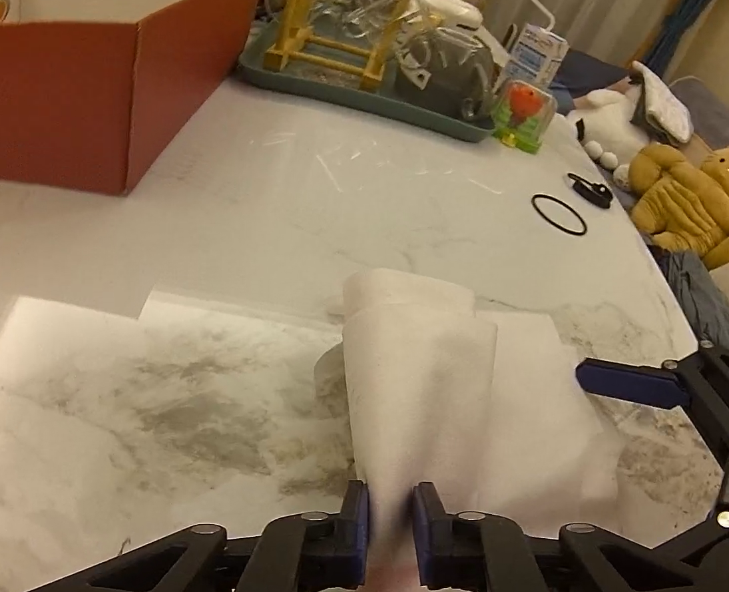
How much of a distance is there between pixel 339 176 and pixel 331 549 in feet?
0.910

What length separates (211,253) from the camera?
251 millimetres

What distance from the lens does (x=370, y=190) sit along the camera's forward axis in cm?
33.6

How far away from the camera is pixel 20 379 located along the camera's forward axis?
0.169 m

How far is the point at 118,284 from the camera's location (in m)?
0.219

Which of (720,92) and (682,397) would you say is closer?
(682,397)

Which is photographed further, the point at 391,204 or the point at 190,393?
the point at 391,204

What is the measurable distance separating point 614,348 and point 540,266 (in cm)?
7.7

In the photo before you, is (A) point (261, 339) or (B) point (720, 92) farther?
(B) point (720, 92)

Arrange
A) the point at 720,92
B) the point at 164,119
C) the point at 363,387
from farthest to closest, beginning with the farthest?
the point at 720,92
the point at 164,119
the point at 363,387

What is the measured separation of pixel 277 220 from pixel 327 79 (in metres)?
0.245

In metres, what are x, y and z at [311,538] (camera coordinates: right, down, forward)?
(-0.012, 0.052, 0.098)

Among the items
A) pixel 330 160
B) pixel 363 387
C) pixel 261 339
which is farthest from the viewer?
pixel 330 160

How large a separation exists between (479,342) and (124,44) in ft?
0.710

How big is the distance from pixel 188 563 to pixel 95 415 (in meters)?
0.124

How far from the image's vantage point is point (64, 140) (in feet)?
0.768

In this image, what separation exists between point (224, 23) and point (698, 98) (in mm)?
2002

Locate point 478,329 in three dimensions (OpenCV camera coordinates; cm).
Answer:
(4.4, 1.2, 18.9)

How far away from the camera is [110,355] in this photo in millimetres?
191

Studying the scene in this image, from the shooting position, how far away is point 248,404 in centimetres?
19.5

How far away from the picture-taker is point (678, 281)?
3.185 ft

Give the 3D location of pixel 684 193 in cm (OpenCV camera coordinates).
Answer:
(96.6, -35.4, 128.2)

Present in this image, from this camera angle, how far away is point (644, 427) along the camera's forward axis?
25.3 cm
